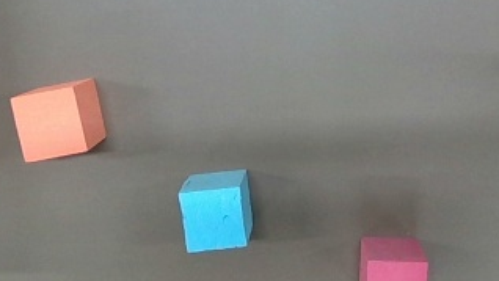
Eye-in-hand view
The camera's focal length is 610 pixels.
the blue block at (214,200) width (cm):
6.3
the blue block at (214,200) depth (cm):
56.7
